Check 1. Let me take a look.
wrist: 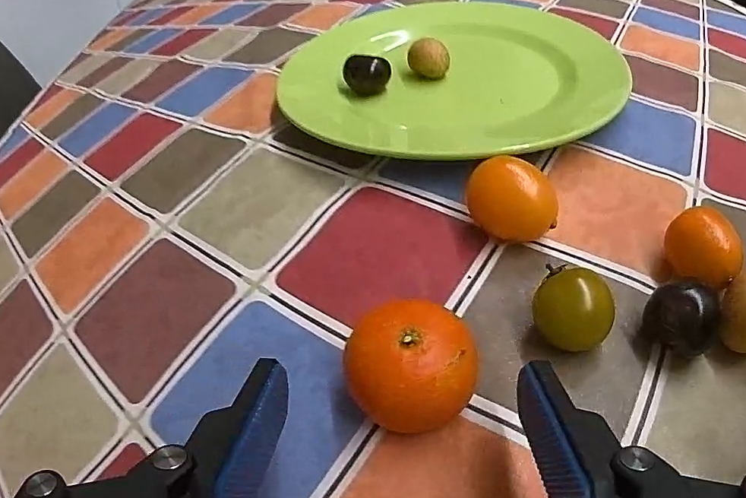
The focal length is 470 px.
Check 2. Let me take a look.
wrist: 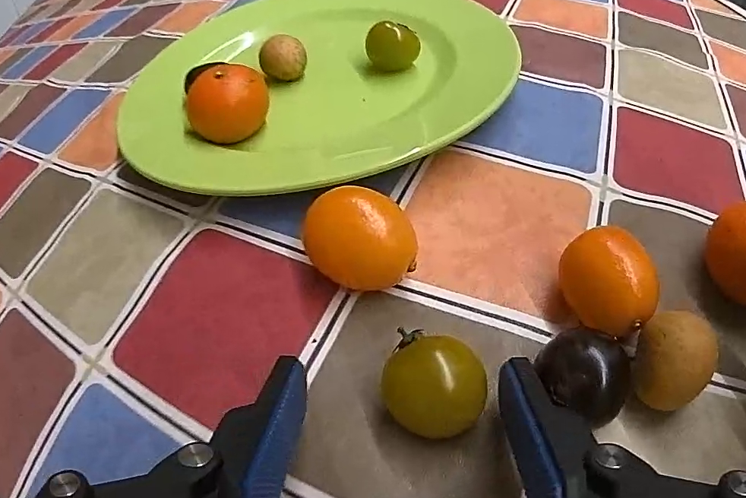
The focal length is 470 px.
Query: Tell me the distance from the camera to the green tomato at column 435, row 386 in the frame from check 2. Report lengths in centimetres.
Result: 11.3
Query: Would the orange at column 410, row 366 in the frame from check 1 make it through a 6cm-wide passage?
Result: Yes.
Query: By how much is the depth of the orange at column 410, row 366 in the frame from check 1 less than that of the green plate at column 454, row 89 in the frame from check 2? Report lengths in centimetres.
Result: 8.6
